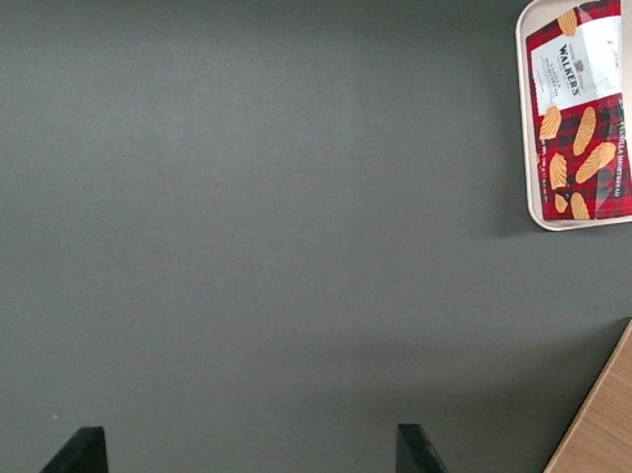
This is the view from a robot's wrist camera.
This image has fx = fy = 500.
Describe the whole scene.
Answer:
A mostly empty grey surface is seen from above, with a pale tray holding a red tartan Walker's package at the top right. A wood-grained item with a straight edge reaches in at the lower right. Two dark gripper fingers show at the bottom edge.
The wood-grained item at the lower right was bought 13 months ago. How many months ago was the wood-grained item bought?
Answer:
It was bought 13 months ago.
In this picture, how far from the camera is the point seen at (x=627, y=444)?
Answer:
554 millimetres.
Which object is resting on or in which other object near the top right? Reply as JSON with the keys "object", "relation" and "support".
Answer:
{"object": "red tartan Walker's package", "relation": "in", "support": "pale tray"}
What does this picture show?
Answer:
It shows a grey surface viewed from a gripper's camera, with a red tartan Walker's package in a pale tray at one corner and part of a wood-grained item at another.
